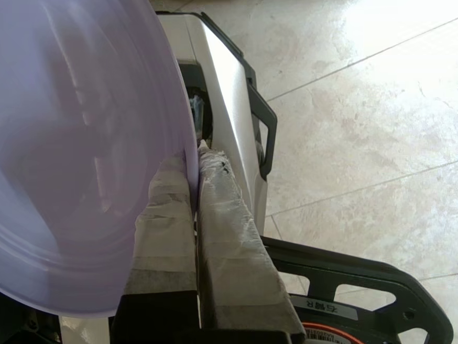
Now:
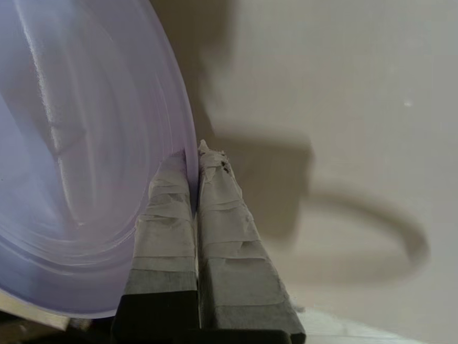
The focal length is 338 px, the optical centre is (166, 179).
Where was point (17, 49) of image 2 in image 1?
out of view
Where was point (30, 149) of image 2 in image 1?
out of view
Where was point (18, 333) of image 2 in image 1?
out of view
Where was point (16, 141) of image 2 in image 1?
out of view
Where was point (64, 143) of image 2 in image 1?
out of view
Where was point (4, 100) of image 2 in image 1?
out of view
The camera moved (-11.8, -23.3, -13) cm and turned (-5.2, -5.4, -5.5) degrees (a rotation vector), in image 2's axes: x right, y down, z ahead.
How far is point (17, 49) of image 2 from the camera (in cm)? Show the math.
Same point in image 1: out of view, so can't triangulate
Depth by eye ~ 18.7 cm
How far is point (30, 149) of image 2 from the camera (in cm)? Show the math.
Same point in image 1: out of view, so can't triangulate
Depth by eye ~ 21.8 cm
